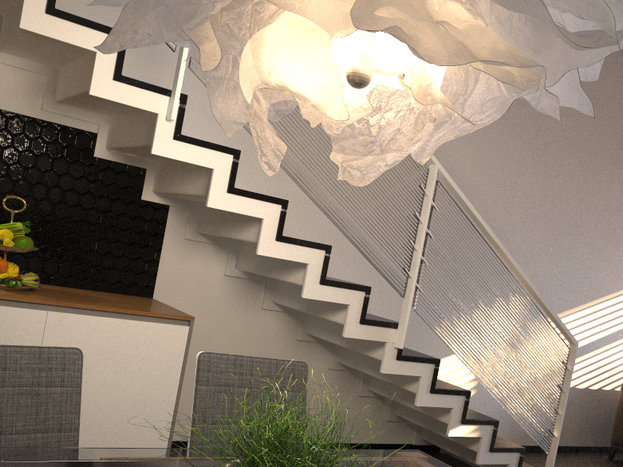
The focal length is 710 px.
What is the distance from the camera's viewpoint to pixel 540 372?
438cm

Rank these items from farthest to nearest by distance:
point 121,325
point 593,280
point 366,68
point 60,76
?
point 593,280 > point 60,76 > point 121,325 > point 366,68

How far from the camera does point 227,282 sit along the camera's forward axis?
4.23 meters

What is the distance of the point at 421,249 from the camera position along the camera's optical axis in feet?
12.3

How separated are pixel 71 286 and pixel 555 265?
12.8ft

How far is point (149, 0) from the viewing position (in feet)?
4.57

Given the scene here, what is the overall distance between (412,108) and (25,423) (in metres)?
1.28

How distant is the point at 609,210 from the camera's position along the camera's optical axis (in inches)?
242

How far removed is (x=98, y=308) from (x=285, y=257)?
2.93 ft

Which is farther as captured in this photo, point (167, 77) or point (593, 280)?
point (593, 280)

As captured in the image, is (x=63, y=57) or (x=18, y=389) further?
(x=63, y=57)

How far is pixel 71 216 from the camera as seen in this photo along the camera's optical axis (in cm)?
369

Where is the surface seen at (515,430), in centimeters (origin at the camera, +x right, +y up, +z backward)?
(168, -162, -574)

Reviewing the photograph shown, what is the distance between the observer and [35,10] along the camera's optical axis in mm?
2708

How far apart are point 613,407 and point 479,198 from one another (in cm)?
266

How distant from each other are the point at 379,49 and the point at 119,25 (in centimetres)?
51

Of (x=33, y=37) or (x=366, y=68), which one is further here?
(x=33, y=37)

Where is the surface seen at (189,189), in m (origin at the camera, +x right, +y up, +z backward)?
(-0.60, 0.22, -3.47)

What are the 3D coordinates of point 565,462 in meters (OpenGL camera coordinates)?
(2.09, -1.89, -5.74)

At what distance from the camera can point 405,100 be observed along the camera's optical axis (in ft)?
5.34

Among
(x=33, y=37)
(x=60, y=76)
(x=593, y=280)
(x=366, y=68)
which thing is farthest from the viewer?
(x=593, y=280)

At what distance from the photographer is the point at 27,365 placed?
187 centimetres

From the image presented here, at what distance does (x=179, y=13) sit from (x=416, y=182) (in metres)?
2.39
